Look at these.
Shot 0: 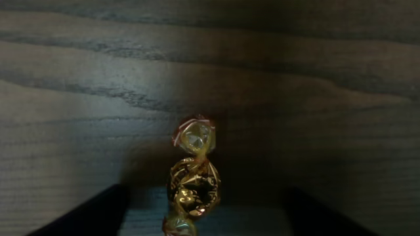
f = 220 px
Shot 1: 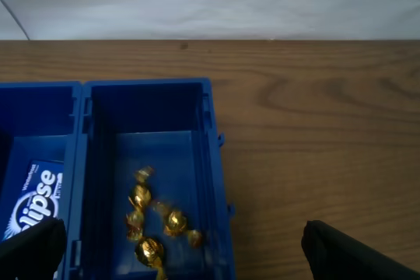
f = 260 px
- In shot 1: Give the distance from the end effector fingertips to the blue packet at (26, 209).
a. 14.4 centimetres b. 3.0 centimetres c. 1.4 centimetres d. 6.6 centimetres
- a
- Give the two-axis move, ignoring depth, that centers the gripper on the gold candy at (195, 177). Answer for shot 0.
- left by 0.5 centimetres, up by 1.6 centimetres
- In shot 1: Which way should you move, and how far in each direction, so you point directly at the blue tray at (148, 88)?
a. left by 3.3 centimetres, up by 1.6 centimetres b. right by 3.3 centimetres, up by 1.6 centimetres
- a
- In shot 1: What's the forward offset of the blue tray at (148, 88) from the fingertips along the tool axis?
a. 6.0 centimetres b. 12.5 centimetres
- b
